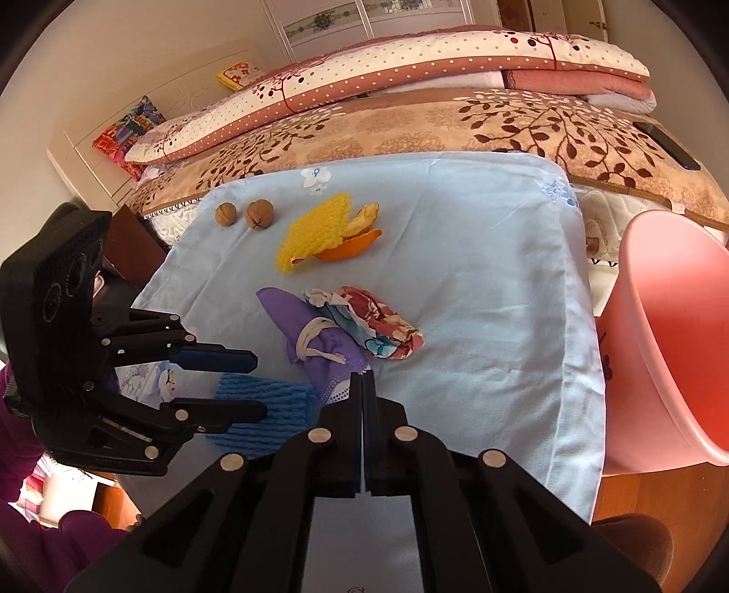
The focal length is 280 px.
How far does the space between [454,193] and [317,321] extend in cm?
18.4

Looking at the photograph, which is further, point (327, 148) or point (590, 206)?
point (327, 148)

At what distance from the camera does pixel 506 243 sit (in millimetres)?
198

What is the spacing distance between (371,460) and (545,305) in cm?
15.1

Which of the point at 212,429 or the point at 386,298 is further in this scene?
the point at 386,298

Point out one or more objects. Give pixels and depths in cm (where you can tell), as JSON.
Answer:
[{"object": "pink bin", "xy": [675, 329]}, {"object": "patterned bed", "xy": [456, 123], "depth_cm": 33.0}]

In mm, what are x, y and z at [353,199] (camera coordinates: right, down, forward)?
(-9, -120, 290)

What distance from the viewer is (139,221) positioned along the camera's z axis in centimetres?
73.4

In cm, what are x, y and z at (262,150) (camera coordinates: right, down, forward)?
(-20.4, -32.4, 48.1)

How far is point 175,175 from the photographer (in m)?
0.690

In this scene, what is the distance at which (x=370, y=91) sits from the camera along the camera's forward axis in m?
0.479

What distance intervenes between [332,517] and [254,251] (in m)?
0.263

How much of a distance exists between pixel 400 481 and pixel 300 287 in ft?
0.633

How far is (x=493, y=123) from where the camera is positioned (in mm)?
305

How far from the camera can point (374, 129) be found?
0.379 meters

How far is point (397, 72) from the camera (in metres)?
0.413

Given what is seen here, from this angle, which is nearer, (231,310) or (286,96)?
(231,310)

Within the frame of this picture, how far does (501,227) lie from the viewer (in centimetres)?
20.8
